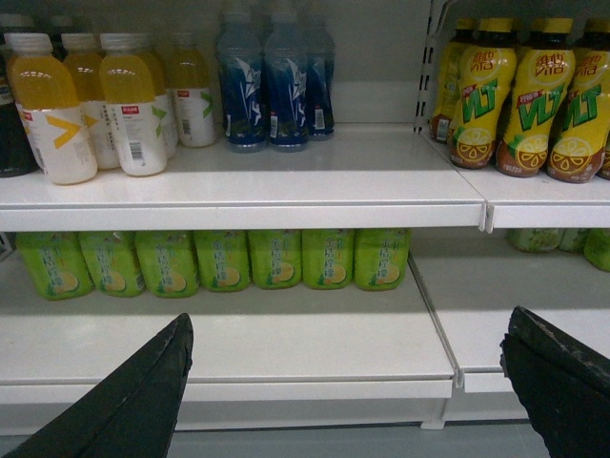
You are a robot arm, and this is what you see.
> Which object, pixel (203, 44) or pixel (497, 95), has more distance to the camera?
pixel (203, 44)
> Identify whichever of pixel (294, 85) and pixel (564, 275) lies farther from the camera.
pixel (564, 275)
> If I'm looking through this camera, how far away is pixel (207, 364)?
59.2 centimeters
> what is distance between pixel (497, 95) and pixel (233, 260)
49.6 centimeters
> depth of pixel (233, 260)
69.3 centimeters
> Depth reading at pixel (482, 322)?
66.2 centimeters
